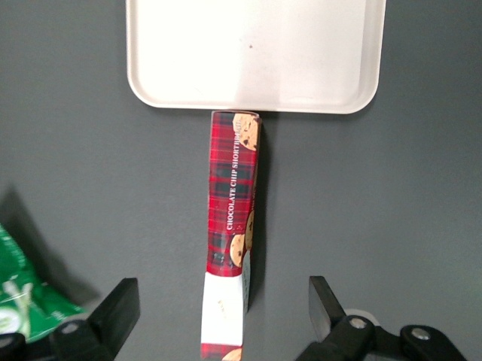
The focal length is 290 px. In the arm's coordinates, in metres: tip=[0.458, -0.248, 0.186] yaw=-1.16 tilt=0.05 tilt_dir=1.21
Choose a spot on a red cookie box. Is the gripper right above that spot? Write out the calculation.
Red cookie box: at (232, 234)
Going straight down, the gripper lands at: (232, 231)
Error right in the image ~ -0.001 m
Error up in the image ~ -0.002 m
Image right, in the arm's axes = (cos(yaw), sin(yaw)) = (cos(-1.16), sin(-1.16)) = (0.399, -0.917)
Image up, in the arm's axes = (-sin(yaw), cos(yaw)) = (0.917, 0.399)
Move = error right * image right + error up * image up = -0.001 * (0.399, -0.917) + (-0.002) * (0.917, 0.399) = (-0.002, 0.000) m
New position = tip + move = (0.458, -0.248) + (-0.002, 0.000) = (0.456, -0.248) m
Length of the move = sqrt((-0.002)**2 + 0.000**2) = 0.002 m
Lined up (within 0.02 m)? 0.002 < 0.02, so yes
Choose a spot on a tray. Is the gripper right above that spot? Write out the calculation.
Tray: at (256, 56)
Going straight down, the gripper lands at: (232, 231)
Error right in the image ~ 0.022 m
Error up in the image ~ 0.168 m
Image right, in the arm's axes = (cos(yaw), sin(yaw)) = (cos(-1.16), sin(-1.16)) = (0.399, -0.917)
Image up, in the arm's axes = (-sin(yaw), cos(yaw)) = (0.917, 0.399)
Move = error right * image right + error up * image up = 0.022 * (0.399, -0.917) + 0.168 * (0.917, 0.399) = (0.163, 0.047) m
New position = tip + move = (0.458, -0.248) + (0.163, 0.047) = (0.621, -0.201) m
Length of the move = sqrt(0.163**2 + 0.047**2) = 0.170 m
Lined up (within 0.02 m)? 0.170 >= 0.02, so no
